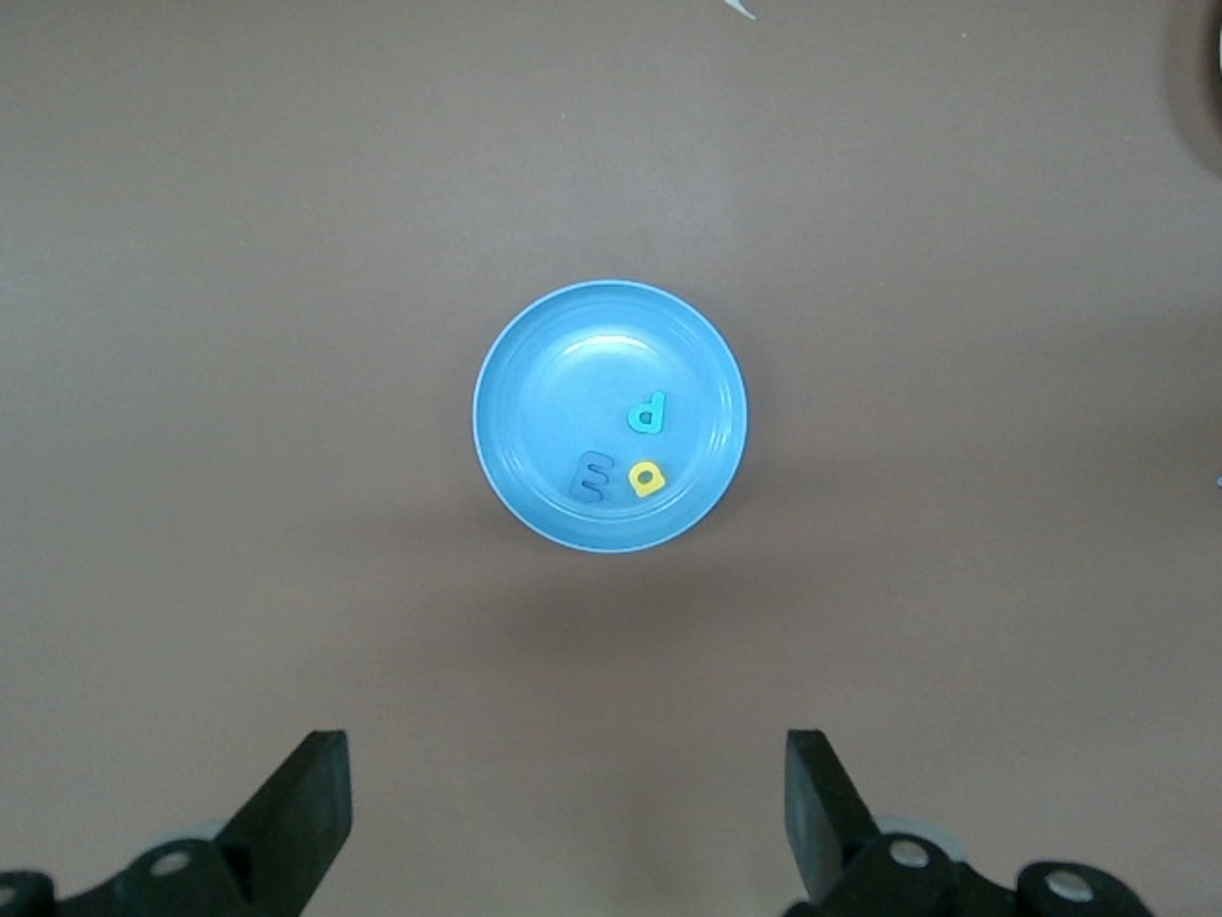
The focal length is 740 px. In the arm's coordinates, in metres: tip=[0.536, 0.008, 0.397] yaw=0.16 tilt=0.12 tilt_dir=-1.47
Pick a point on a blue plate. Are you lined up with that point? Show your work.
Blue plate: pixel (573, 375)
Where the gripper would land: (606, 440)
Error right in the picture ≈ -0.022 m
Error up in the picture ≈ 0.049 m
Picture right, in the arm's axes = (cos(yaw), sin(yaw)) = (cos(0.16), sin(0.16)) = (0.987, 0.159)
Picture up, in the arm's axes = (-sin(yaw), cos(yaw)) = (-0.159, 0.987)
Move = error right × picture right + error up × picture up = -0.022 × (0.987, 0.159) + 0.049 × (-0.159, 0.987) = (-0.030, 0.045) m
New position = tip + move = (0.536, 0.008) + (-0.030, 0.045) = (0.506, 0.053) m
Length of the move = √((-0.030)² + 0.045²) = 0.054 m
Lined up (within 0.02 m)? 0.054 ≥ 0.02, so no
